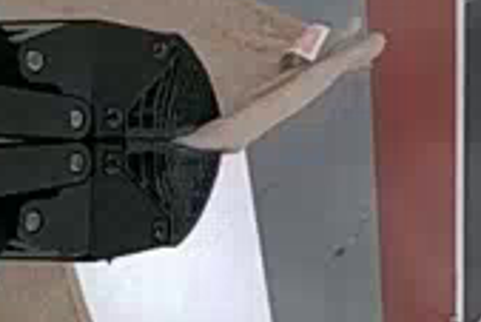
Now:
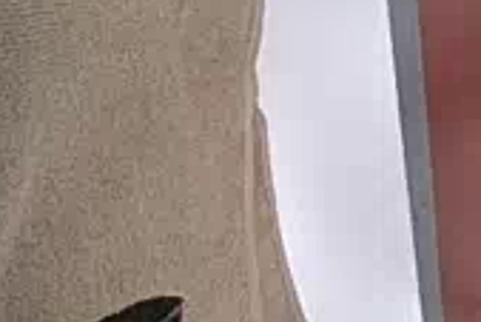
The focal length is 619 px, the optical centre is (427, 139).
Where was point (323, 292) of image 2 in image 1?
out of view
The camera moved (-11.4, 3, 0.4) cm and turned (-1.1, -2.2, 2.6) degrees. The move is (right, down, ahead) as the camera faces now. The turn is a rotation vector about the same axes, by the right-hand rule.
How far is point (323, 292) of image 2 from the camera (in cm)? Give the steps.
Same point in image 1: out of view, so can't triangulate
Depth: about 47.3 cm
